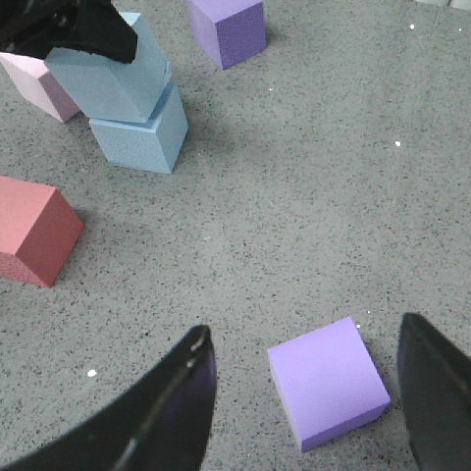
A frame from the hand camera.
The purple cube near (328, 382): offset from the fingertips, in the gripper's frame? Right: 1.2 cm, then down: 13.0 cm, then forward: 15.4 cm
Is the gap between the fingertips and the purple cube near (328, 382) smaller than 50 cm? Yes
